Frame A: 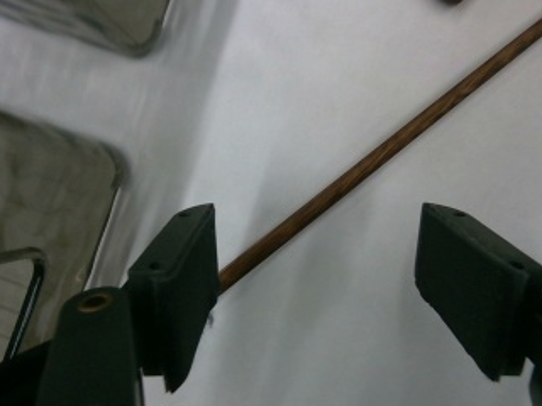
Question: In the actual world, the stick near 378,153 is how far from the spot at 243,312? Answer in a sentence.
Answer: The spot at 243,312 lies at a distance from the stick near 378,153 of about 7.7 cm.

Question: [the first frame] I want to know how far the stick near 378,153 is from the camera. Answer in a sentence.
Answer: From the lens, the stick near 378,153 is about 13.1 cm away.

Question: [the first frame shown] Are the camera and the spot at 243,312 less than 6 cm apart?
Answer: Nope.

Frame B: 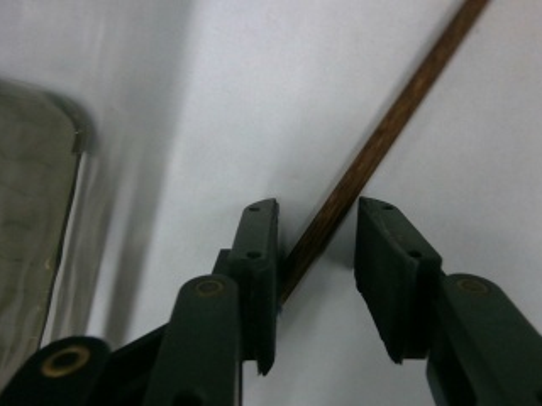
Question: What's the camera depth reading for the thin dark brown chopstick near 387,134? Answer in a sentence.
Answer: The thin dark brown chopstick near 387,134 sits 10.3 cm from the camera.

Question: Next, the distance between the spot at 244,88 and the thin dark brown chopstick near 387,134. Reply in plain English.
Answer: Straight-line distance, the spot at 244,88 to the thin dark brown chopstick near 387,134: 4.2 cm.

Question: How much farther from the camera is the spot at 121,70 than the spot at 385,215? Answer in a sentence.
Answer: The difference in camera distance, the spot at 121,70 minus the spot at 385,215, is 2.2 cm.

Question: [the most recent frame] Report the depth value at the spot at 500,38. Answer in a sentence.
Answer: The spot at 500,38 lies at roughly 9.7 cm from the camera.

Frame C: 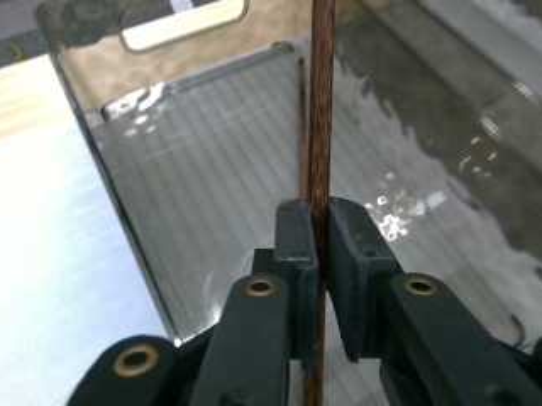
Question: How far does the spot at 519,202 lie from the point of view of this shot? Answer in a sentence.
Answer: Seen from the camera, the spot at 519,202 lies at a depth of 22.1 cm.

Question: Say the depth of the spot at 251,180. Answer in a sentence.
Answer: The camera sees the spot at 251,180 at a depth of 22.7 cm.

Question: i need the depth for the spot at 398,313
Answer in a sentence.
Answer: The spot at 398,313 appears at a camera distance of 6.3 cm.

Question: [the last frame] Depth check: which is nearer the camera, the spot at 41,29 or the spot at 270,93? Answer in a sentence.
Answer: The nearer to the camera, of the spot at 41,29 and the spot at 270,93, is the spot at 41,29.

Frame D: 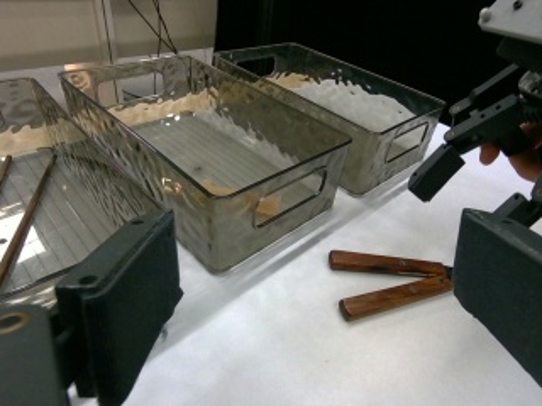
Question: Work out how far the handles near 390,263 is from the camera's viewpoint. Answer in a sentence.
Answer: Measured from the camera, the handles near 390,263 are 30.0 cm away.

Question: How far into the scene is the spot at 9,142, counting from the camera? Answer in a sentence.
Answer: The camera sees the spot at 9,142 at a depth of 37.2 cm.

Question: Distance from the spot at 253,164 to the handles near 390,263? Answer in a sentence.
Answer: The spot at 253,164 lies at a distance from the handles near 390,263 of about 18.7 cm.

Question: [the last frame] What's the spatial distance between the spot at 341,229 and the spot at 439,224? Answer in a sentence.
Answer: In the real scene, the spot at 341,229 and the spot at 439,224 are separated by 10.7 cm, point to point.

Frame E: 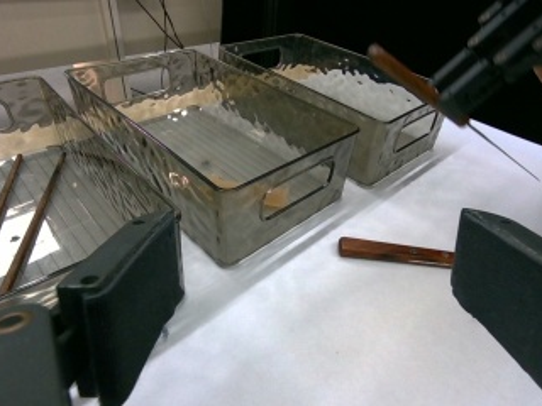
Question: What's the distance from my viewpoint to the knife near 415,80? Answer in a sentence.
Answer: By my estimate, the knife near 415,80 is 25.2 cm from the camera.

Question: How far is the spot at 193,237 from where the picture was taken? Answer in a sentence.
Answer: The z-distance from the camera to the spot at 193,237 is 30.0 cm.

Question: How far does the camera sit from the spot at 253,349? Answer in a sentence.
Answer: The spot at 253,349 lies at roughly 23.5 cm from the camera.

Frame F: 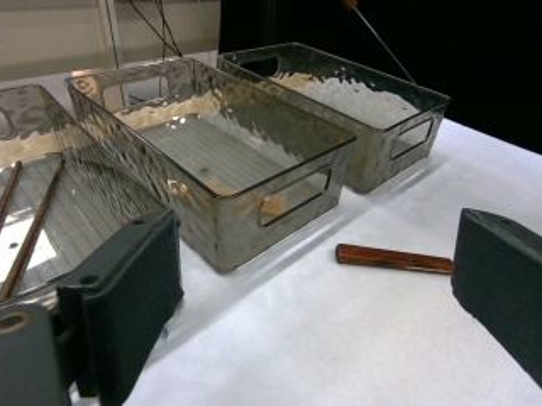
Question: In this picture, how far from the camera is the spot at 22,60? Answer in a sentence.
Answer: The distance from the camera to the spot at 22,60 is 118.7 cm.

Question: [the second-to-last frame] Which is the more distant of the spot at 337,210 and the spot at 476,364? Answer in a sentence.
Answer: Of the spot at 337,210 and the spot at 476,364, the camera is farther from the spot at 337,210.

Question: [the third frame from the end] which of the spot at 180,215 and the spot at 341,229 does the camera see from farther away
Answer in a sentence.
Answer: Comparing the spot at 341,229 and the spot at 180,215, the more distant object is the spot at 341,229.

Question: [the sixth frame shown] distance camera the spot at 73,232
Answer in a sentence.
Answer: The z-distance from the camera to the spot at 73,232 is 31.0 cm.

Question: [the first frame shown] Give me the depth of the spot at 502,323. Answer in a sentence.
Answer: The z-distance from the camera to the spot at 502,323 is 6.8 cm.

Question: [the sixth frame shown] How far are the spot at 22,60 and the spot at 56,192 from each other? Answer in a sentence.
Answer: The direct distance between the spot at 22,60 and the spot at 56,192 works out to 111.0 cm.

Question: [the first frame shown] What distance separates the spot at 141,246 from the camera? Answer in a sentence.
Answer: The photo places the spot at 141,246 at a depth of 14.1 cm.

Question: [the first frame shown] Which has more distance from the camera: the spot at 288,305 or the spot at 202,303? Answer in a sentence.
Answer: Of the spot at 202,303 and the spot at 288,305, the more remote from the camera is the spot at 288,305.

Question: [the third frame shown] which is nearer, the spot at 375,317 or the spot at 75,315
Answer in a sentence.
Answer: Measured from the camera, the closer of the spot at 375,317 and the spot at 75,315 is the spot at 375,317.

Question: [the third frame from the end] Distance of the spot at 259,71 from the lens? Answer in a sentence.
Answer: The camera sees the spot at 259,71 at a depth of 55.0 cm.

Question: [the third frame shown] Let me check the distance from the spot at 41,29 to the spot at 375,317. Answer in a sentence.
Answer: The straight-line distance between the spot at 41,29 and the spot at 375,317 is 20.8 cm.

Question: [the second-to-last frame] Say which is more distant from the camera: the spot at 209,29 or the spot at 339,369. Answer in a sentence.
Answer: Checking the spot at 209,29 against the spot at 339,369, the farther from the camera turns out to be the spot at 209,29.

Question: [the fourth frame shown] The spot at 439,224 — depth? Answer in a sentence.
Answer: Measured from the camera, the spot at 439,224 is 36.4 cm away.

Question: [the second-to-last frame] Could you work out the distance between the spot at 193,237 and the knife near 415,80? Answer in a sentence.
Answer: In the real scene, the spot at 193,237 and the knife near 415,80 are separated by 20.5 cm, point to point.

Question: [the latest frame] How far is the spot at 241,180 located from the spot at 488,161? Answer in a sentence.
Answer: Measured in 3D, the distance from the spot at 241,180 to the spot at 488,161 is 32.8 cm.

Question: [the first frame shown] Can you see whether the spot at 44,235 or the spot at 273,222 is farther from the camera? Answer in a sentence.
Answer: Between the spot at 44,235 and the spot at 273,222, the greater distance from the camera belongs to the spot at 273,222.

